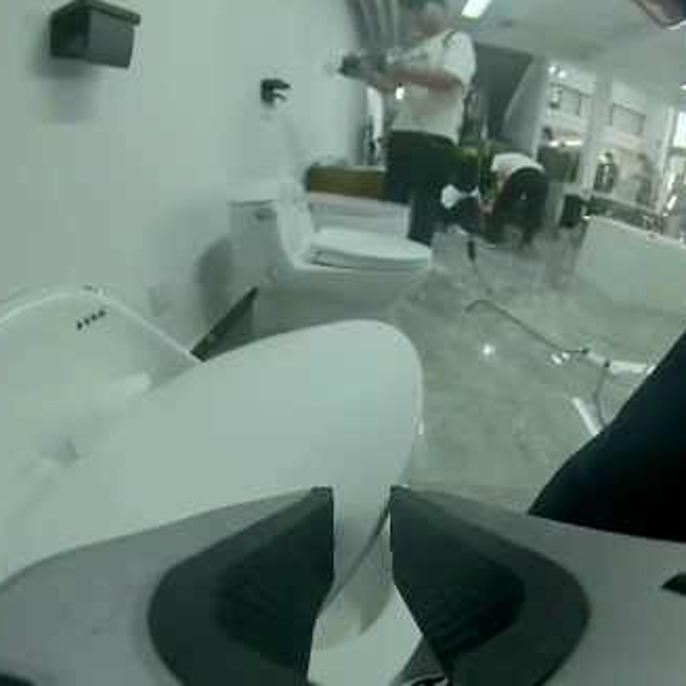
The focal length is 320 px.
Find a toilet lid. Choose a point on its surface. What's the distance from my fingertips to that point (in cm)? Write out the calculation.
Where the fingertips would meet: pixel (376, 481), depth ≈ 11.0 cm
Toilet lid: pixel (351, 250), depth ≈ 104.0 cm
Ahead = object depth - fingertip depth = 104.0 - 11.0 = 93.0 cm
Right of the fingertips ≈ -2.0 cm
Down from the fingertips ≈ -33.8 cm
Straight-line distance = √(ahead² + right² + down²) = √(93.0² + (-2.0)² + (-33.8)²) = 99.0 cm
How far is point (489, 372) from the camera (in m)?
1.265
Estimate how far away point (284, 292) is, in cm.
111.0
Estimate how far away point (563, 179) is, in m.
4.092
